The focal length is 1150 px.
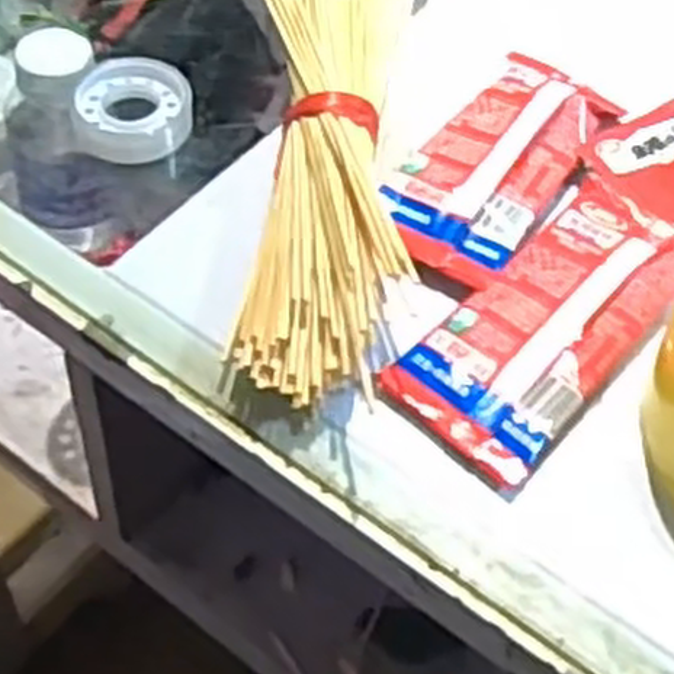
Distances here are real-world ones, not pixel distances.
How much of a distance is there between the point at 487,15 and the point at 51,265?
24.5 centimetres

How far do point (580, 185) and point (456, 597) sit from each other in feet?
0.616

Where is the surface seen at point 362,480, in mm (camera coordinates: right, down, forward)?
(9, 47, 400)

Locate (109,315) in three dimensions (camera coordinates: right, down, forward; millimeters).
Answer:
(-85, -9, 439)

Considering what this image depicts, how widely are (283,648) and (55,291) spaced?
0.203 metres

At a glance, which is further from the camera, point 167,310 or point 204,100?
point 204,100

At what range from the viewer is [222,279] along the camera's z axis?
1.470 ft

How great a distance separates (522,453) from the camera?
0.402 metres

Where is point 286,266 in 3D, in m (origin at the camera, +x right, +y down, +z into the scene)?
(-0.018, -0.026, 0.419)

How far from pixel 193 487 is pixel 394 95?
21.3 centimetres

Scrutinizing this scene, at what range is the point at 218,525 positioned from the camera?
1.842 feet

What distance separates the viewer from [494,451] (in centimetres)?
40.4

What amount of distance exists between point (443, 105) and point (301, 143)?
0.076m

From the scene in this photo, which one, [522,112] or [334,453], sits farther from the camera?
[522,112]

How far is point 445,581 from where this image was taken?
38.4cm

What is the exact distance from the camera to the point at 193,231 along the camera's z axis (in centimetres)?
46.1

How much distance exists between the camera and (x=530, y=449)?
40.0cm

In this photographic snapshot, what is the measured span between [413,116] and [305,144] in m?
0.058

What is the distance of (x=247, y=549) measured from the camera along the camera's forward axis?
0.558 m

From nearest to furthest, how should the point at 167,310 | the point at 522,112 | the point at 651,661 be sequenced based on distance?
1. the point at 651,661
2. the point at 167,310
3. the point at 522,112

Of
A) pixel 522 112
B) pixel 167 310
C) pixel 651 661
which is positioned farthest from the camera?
pixel 522 112

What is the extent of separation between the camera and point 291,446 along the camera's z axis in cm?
40.8
